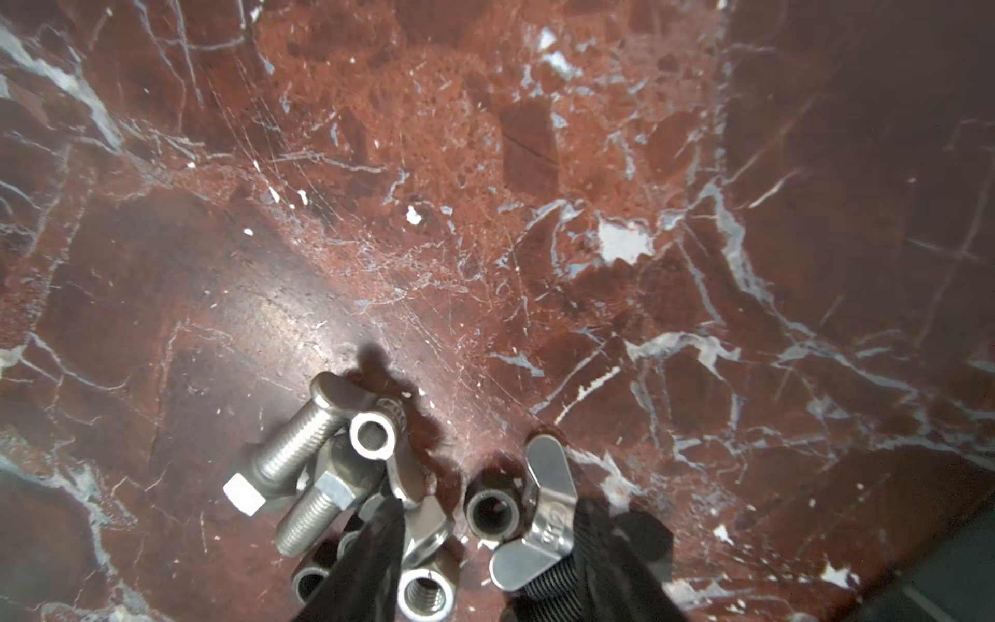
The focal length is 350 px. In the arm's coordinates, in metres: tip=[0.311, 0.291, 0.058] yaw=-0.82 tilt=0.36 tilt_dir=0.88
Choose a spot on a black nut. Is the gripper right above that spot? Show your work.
Black nut: at (493, 517)
Going straight down, the gripper lands at: (494, 433)
Offset right in the picture ~ 0.000 m
Offset up in the picture ~ -0.029 m
Picture right, in the arm's axes = (cos(yaw), sin(yaw)) = (cos(-0.82), sin(-0.82)) = (0.682, -0.731)
Picture up, in the arm's axes = (-sin(yaw), cos(yaw)) = (0.731, 0.682)
Move = offset right * picture right + offset up * picture up = 0.000 * (0.682, -0.731) + (-0.029) * (0.731, 0.682) = (-0.021, -0.020) m
Goal = tip + move = (0.311, 0.291) + (-0.021, -0.020) = (0.290, 0.271) m
Length of the move = sqrt((-0.021)**2 + (-0.020)**2) = 0.029 m
Lined up (within 0.02 m)? 0.029 >= 0.02, so no
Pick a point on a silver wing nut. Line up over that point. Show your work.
Silver wing nut: at (543, 512)
Going straight down, the gripper lands at: (494, 433)
Offset right in the picture ~ 0.019 m
Offset up in the picture ~ -0.021 m
Picture right, in the arm's axes = (cos(yaw), sin(yaw)) = (cos(-0.82), sin(-0.82)) = (0.682, -0.731)
Picture up, in the arm's axes = (-sin(yaw), cos(yaw)) = (0.731, 0.682)
Move = offset right * picture right + offset up * picture up = 0.019 * (0.682, -0.731) + (-0.021) * (0.731, 0.682) = (-0.002, -0.028) m
Goal = tip + move = (0.311, 0.291) + (-0.002, -0.028) = (0.309, 0.263) m
Length of the move = sqrt((-0.002)**2 + (-0.028)**2) = 0.028 m
Already lined up (within 0.02 m)? 0.028 >= 0.02, so no
